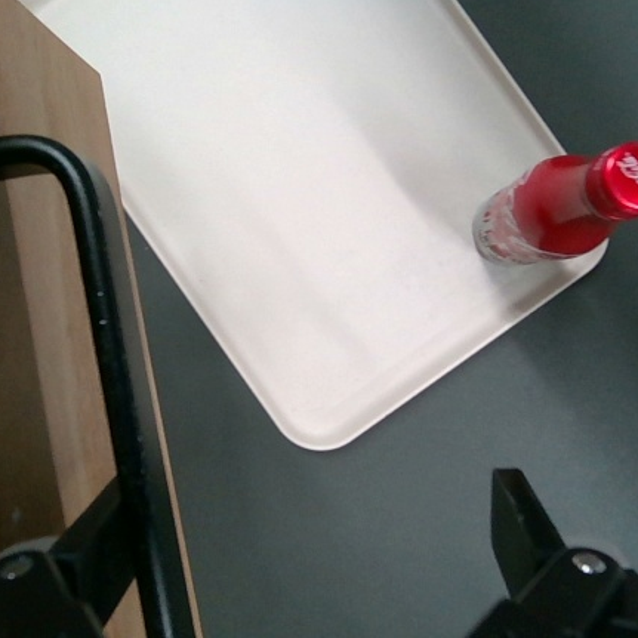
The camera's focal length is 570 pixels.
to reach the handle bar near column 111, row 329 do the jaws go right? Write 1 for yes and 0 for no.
0

